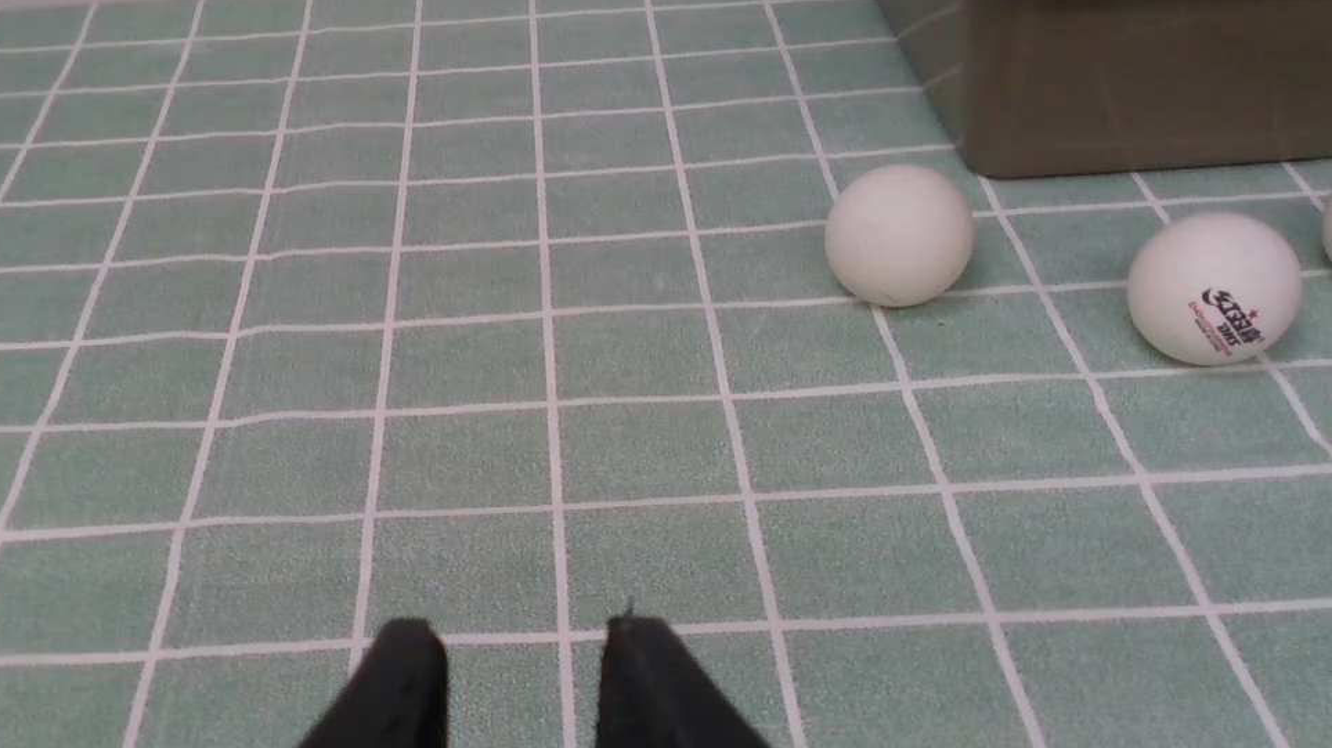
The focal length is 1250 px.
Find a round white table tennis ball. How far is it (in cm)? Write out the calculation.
Pixel: (1213, 295)
Edges: (1215, 212), (1215, 364)
Apparent size = 364 − 212 = 152 px
Real size ≈ 4.0 cm
Depth = focal length × real size ÷ apparent size = 1250 × 4.0 ÷ 152 = 32.9 cm
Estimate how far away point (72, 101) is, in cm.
49.4
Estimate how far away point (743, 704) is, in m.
0.27
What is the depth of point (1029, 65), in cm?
36.6
